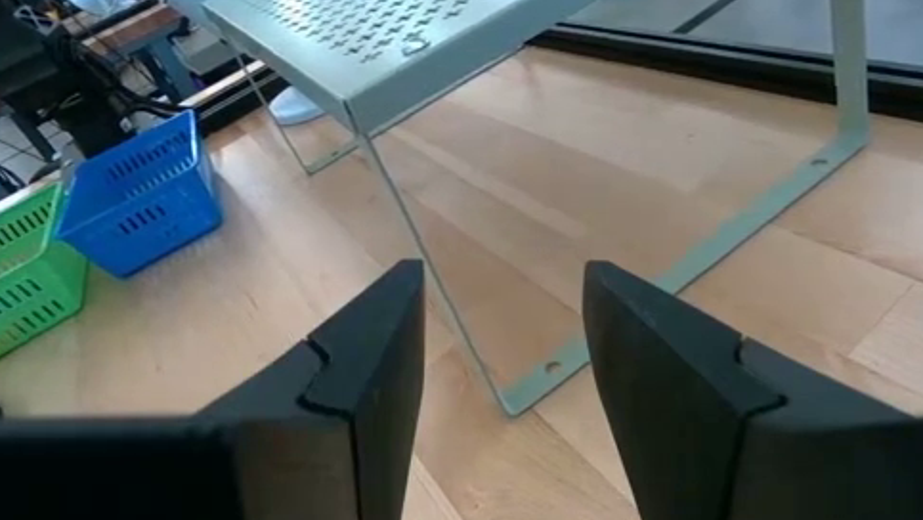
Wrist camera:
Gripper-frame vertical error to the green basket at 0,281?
154 mm down.

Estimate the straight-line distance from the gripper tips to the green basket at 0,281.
About 443 mm.

